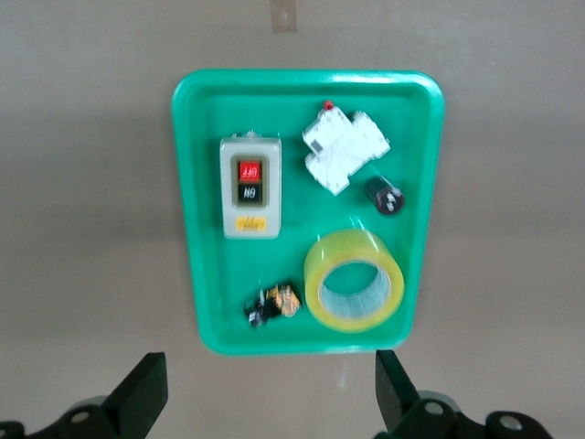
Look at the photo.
Pick the nearer of the green tray @ [196, 230] and the tape @ [356, 291].
1) the tape 2) the green tray
2)
How wide is the green tray @ [196, 230], so I know how far to open the claw?
1) 0.269 metres 2) 0.131 metres
1)
What distance is there between the green tray @ [196, 230] and the tape @ [356, 291]?
1) 1.280 metres 2) 0.212 metres 3) 0.386 metres 4) 0.703 metres
2)
